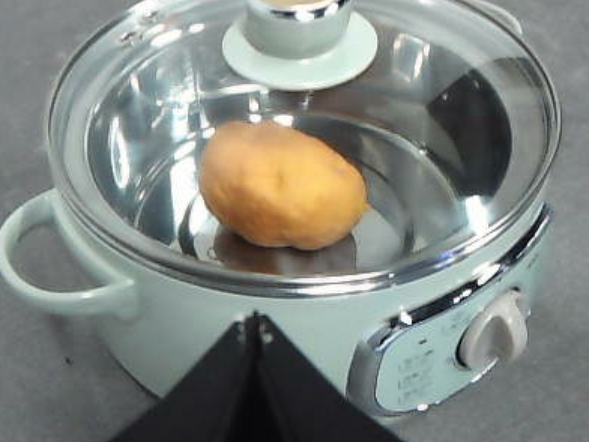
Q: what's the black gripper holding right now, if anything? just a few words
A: nothing, it's empty
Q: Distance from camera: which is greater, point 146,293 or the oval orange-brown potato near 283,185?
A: the oval orange-brown potato near 283,185
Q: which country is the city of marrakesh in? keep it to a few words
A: morocco
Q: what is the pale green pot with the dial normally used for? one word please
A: cooking
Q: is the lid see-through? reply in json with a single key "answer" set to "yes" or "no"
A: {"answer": "yes"}
